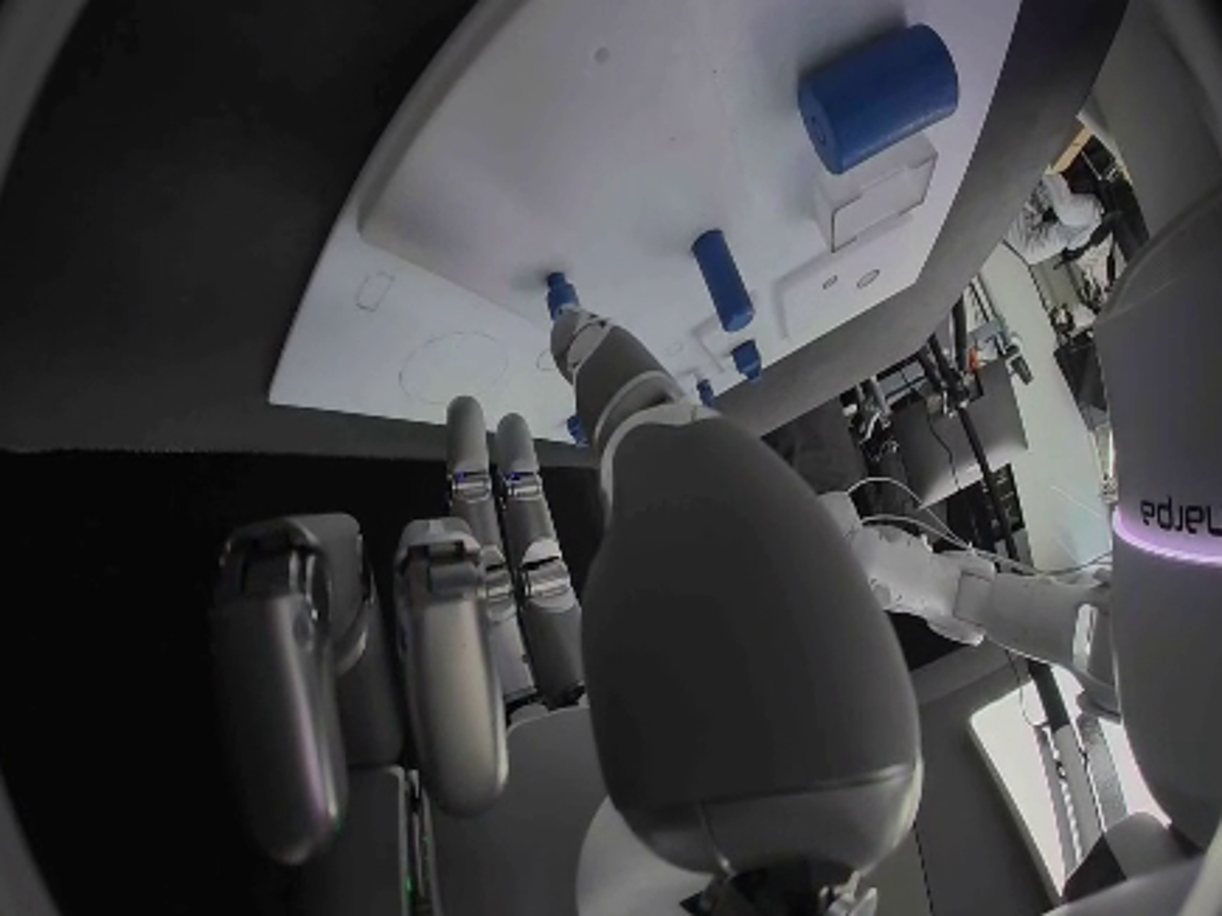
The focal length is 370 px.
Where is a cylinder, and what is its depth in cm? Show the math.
Position in the image: (728, 293)
Edge pixels: (704, 233), (742, 327)
Span in pixels = sqrt((742 - 704)^2 + (327 - 233)^2) = 101 px
Actual span: about 3.9 cm
Depth = focal length * actual span / span in pixels = 370 * 3.9 / 101 = 14.3 cm
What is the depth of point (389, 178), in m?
0.08
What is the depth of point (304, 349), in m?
0.13
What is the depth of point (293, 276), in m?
0.10
